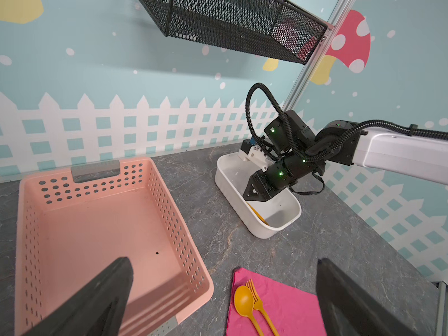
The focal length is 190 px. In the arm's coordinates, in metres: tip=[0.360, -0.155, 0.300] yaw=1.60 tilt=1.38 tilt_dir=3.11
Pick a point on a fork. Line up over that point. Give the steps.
Fork: at (259, 305)
Where the gripper would land: below the picture
Offset right in the picture ≈ 0.165 m
Offset up in the picture ≈ 0.079 m
Picture right, in the arm's axes = (cos(yaw), sin(yaw)) = (cos(1.60), sin(1.60)) = (-0.029, 1.000)
Picture up, in the arm's axes = (-sin(yaw), cos(yaw)) = (-1.000, -0.029)
Move = offset right × picture right + offset up × picture up = 0.165 × (-0.029, 1.000) + 0.079 × (-1.000, -0.029) = (-0.084, 0.163) m
Target = tip + move = (0.360, -0.155) + (-0.084, 0.163) = (0.276, 0.008) m
Distance to move = √((-0.084)² + 0.163²) = 0.183 m
Already lined up (within 0.02 m)? 0.183 ≥ 0.02, so no
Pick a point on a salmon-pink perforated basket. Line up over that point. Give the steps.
Salmon-pink perforated basket: at (87, 223)
Where the gripper would land: below the picture
Offset right in the picture ≈ -0.183 m
Offset up in the picture ≈ 0.177 m
Picture right, in the arm's axes = (cos(yaw), sin(yaw)) = (cos(1.60), sin(1.60)) = (-0.029, 1.000)
Picture up, in the arm's axes = (-sin(yaw), cos(yaw)) = (-1.000, -0.029)
Move = offset right × picture right + offset up × picture up = -0.183 × (-0.029, 1.000) + 0.177 × (-1.000, -0.029) = (-0.172, -0.188) m
Target = tip + move = (0.360, -0.155) + (-0.172, -0.188) = (0.188, -0.343) m
Distance to move = √((-0.172)² + (-0.188)²) = 0.255 m
Already lined up (within 0.02 m)? 0.255 ≥ 0.02, so no
